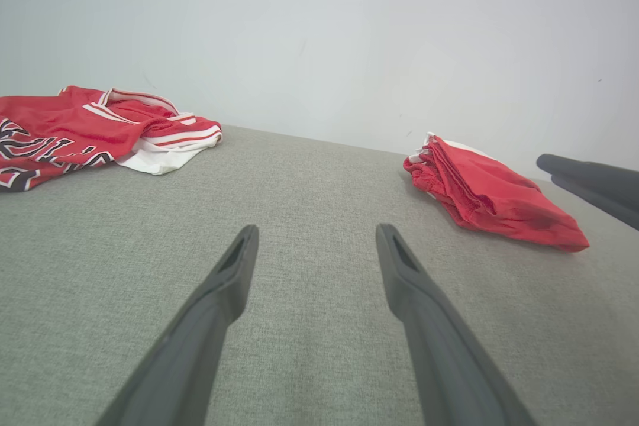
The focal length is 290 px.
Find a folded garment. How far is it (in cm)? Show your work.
Pixel: (490, 192)
Edges: (413, 155), (578, 251)
Size in the image = √((578 − 413)² + (251 − 155)²) = 191 px
Physical size ≈ 21.5 cm
Depth = focal length × physical size ÷ size in the image = 290 × 21.5 ÷ 191 = 32.6 cm
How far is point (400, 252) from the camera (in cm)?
9.4
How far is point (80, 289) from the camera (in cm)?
19.9
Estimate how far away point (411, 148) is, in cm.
68.8
